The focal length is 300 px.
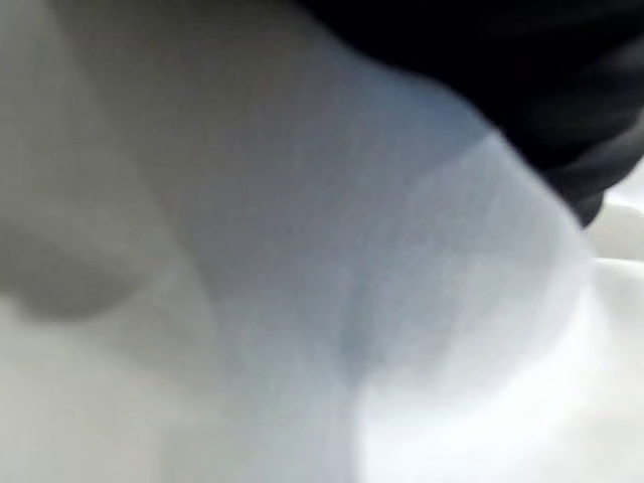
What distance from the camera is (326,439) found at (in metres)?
0.071

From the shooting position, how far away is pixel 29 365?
7.0cm

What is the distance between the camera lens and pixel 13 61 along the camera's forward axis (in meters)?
0.070

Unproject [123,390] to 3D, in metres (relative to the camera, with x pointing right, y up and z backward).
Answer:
(-0.048, -0.032, -0.071)

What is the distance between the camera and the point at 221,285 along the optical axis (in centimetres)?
7.1

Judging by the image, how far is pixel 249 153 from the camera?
0.217 ft

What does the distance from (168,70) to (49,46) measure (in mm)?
36

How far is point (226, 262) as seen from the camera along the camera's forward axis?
0.229 feet

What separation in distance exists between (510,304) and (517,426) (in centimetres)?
4.1

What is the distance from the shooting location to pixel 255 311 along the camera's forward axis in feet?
0.233

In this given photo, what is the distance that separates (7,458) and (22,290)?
0.038m

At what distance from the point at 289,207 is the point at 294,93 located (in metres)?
0.024

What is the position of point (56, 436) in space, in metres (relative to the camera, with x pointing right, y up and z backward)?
(-0.061, -0.041, -0.068)

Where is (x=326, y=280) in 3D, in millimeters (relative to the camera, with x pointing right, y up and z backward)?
(-1, -7, -70)

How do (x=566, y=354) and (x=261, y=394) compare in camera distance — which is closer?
(x=261, y=394)

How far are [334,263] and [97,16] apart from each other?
70 millimetres

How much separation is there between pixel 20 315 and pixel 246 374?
5.4 centimetres

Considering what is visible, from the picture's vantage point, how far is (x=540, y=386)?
9.5cm

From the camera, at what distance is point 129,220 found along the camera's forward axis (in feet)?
0.237

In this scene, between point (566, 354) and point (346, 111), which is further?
point (566, 354)
